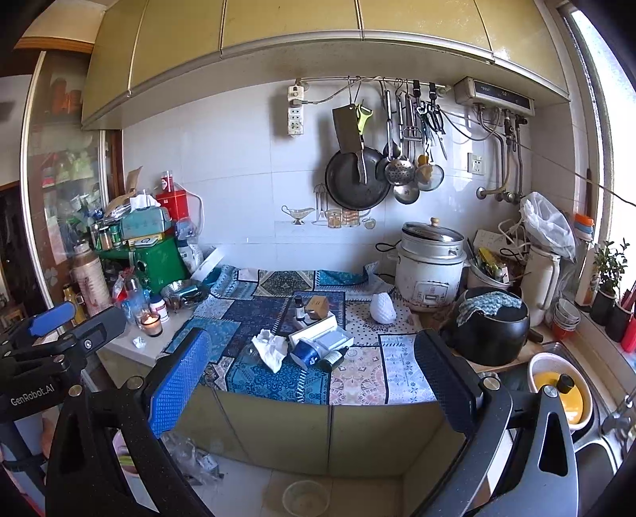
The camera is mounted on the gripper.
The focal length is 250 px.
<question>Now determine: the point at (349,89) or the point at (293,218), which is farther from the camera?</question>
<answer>point at (293,218)</answer>
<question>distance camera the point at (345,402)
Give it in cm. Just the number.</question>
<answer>48.5</answer>
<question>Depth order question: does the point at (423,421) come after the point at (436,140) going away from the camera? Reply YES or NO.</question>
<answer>NO.</answer>
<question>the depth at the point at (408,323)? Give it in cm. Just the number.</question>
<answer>71.3</answer>
